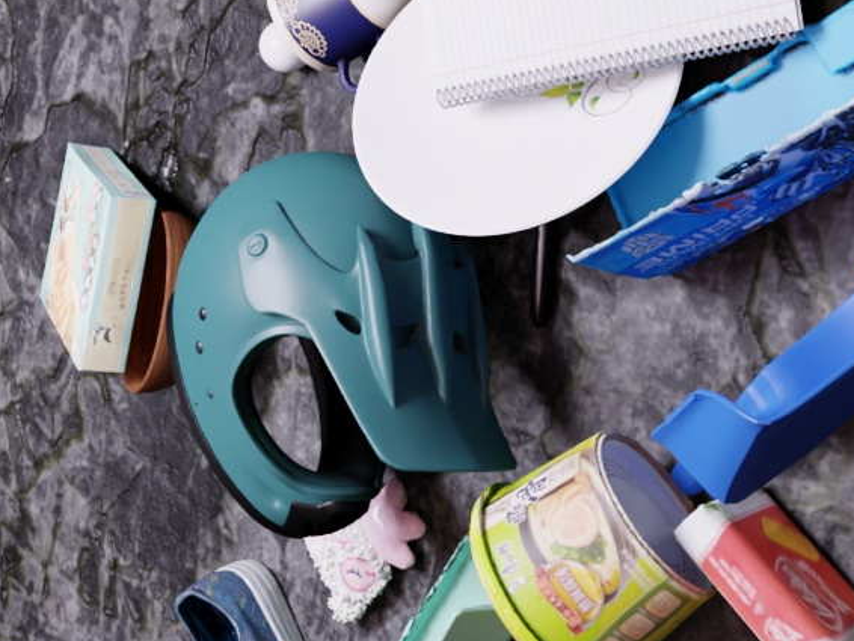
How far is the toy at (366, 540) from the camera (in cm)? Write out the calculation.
Edge pixels: (327, 602), (425, 525)
Real span ~ 9.2 cm
Span in pixels = sqrt((425 - 327)**2 + (602 - 525)**2) = 125 px
Focal length ~ 1380 px
Distance from the camera = focal length * real span / span in pixels = 1380 * 9.2 / 125 = 101.6 cm
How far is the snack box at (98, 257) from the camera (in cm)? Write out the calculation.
Edge pixels: (116, 154), (75, 367)
Real span ~ 17.9 cm
Span in pixels = sqrt((116 - 75)**2 + (367 - 154)**2) = 217 px
Distance from the camera = focal length * real span / span in pixels = 1380 * 17.9 / 217 = 113.8 cm
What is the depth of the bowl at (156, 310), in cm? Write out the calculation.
Edge pixels: (181, 213), (145, 393)
Real span ~ 14.6 cm
Span in pixels = sqrt((181 - 145)**2 + (393 - 213)**2) = 184 px
Distance from the camera = focal length * real span / span in pixels = 1380 * 14.6 / 184 = 109.5 cm
